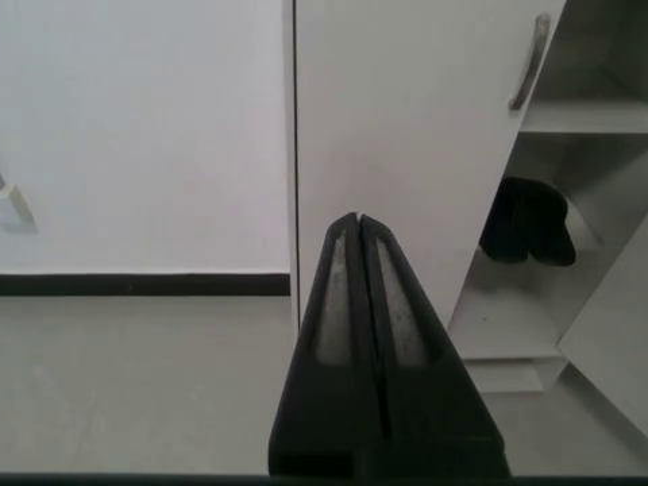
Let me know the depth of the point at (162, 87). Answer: Around 68.9 centimeters
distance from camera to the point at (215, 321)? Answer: Around 95.5 centimeters
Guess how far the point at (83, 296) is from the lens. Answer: Around 98.3 centimeters
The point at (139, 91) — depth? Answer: Around 69.1 centimeters
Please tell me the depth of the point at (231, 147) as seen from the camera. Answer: Around 76.2 centimeters
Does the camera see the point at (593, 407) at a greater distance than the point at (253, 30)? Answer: Yes
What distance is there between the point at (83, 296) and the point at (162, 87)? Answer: Around 54.7 centimeters
